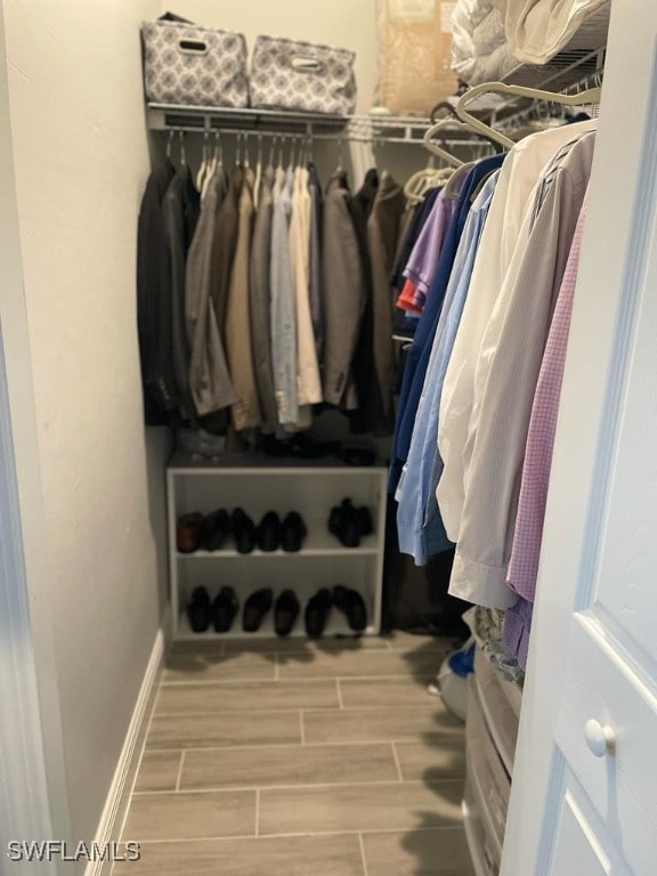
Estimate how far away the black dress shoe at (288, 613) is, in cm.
246.9
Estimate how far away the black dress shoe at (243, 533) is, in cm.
245.0
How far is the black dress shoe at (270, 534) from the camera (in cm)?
244.1
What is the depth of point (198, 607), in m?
2.422
